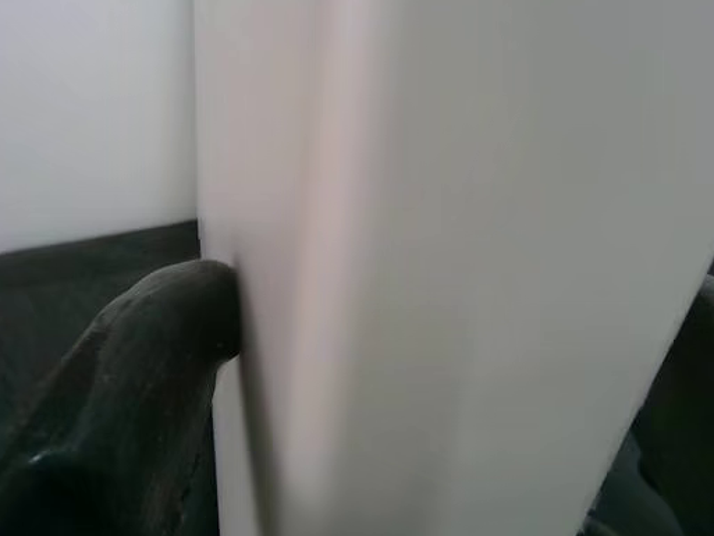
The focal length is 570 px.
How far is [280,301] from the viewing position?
6.5cm

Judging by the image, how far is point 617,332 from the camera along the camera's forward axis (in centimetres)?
6.6

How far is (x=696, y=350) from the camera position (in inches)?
2.66

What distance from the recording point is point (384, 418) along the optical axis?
0.062 m

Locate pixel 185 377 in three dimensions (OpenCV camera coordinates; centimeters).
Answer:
(-2.0, 1.3, 6.8)

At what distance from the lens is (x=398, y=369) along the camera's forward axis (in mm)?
60

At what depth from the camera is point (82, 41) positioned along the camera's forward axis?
18.46 inches

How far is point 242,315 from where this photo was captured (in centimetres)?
9.2

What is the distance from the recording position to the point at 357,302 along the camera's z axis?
2.21 inches

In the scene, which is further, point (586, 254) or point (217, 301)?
point (217, 301)

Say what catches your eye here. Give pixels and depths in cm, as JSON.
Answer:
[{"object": "panel", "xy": [473, 263], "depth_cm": 5.7}]

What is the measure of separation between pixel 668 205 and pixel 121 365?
0.201ft

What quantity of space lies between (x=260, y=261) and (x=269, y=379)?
0.62 inches

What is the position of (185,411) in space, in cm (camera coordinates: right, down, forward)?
(-2.0, 1.7, 6.6)

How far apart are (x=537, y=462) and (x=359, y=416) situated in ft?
0.083

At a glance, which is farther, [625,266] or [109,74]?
[109,74]

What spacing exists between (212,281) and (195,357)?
0.014 metres

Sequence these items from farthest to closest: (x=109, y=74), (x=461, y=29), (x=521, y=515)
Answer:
(x=109, y=74)
(x=521, y=515)
(x=461, y=29)
